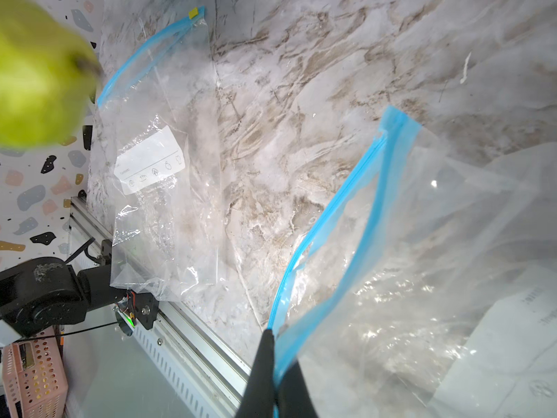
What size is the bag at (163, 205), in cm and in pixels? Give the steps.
Real size ≈ 37.4 cm
Edges: (153, 36), (170, 299)
Size in the image = √((170 − 153)² + (299 − 36)²) = 264 px
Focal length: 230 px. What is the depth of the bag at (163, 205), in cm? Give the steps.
Depth = focal length × real size ÷ size in the image = 230 × 37.4 ÷ 264 = 32.6 cm
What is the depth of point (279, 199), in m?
0.240
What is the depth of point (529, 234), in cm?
14.1
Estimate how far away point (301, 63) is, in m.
0.223
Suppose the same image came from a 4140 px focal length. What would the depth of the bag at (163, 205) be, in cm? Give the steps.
Depth = focal length × real size ÷ size in the image = 4140 × 37.4 ÷ 264 = 586.5 cm
